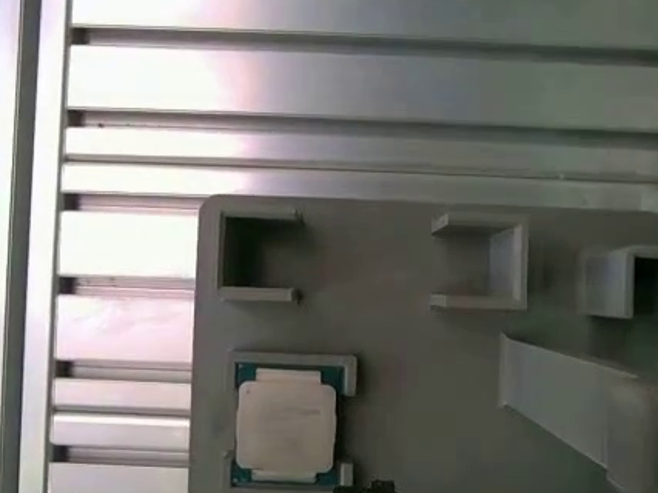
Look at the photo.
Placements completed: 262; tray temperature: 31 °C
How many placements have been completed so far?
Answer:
So far, 262 placements have been completed.
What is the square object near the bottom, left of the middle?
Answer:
It looks like a computer processor with a silvery metal lid.
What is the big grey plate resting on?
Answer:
The grey plate is resting on a silvery metal surface with long grooves.
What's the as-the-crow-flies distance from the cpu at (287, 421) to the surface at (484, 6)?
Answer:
From the cpu at (287, 421) to the surface at (484, 6) it is 21.5 cm.
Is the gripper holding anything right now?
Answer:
Nothing that can be seen.
